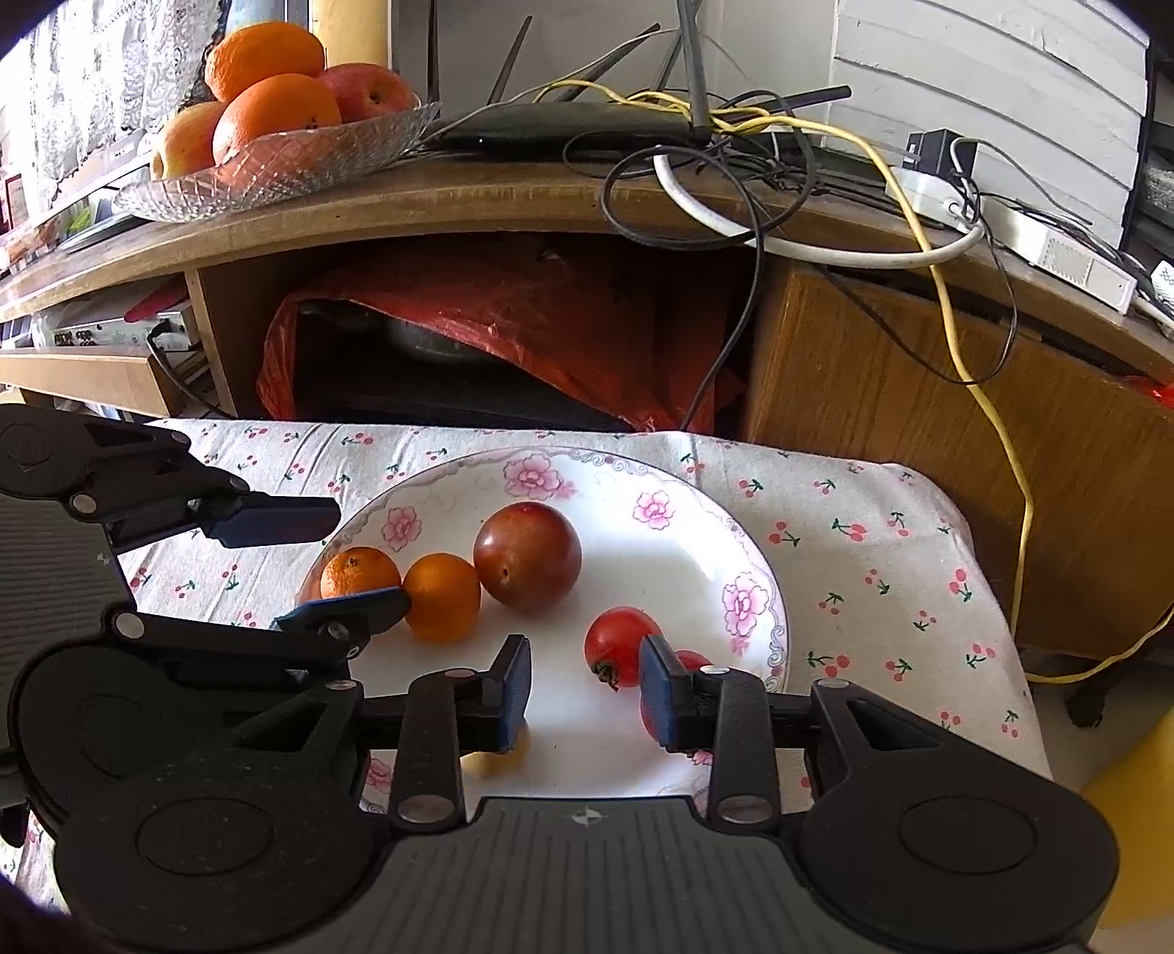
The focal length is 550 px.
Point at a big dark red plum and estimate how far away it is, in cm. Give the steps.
Pixel: (527, 558)
Edges: (489, 518), (566, 595)
Span in pixels = √((566 - 489)² + (595 - 518)²) = 109 px
Real span ≈ 4.1 cm
Distance = focal length × real span / span in pixels = 550 × 4.1 / 109 = 20.7 cm
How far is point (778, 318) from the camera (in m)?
0.258
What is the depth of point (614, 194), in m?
0.220
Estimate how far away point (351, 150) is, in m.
0.235
